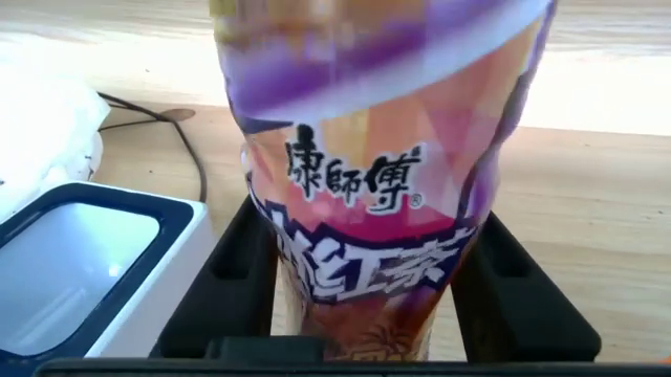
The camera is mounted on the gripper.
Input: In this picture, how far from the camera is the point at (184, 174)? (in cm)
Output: roughly 32.8 centimetres
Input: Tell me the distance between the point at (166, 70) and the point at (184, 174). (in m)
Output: roughly 0.221 metres
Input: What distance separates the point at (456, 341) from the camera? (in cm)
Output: roughly 18.5 centimetres
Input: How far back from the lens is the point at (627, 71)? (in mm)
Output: roughly 374 millimetres
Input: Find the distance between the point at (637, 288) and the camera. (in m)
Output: roughly 0.217 metres
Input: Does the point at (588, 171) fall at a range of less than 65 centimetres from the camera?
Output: yes
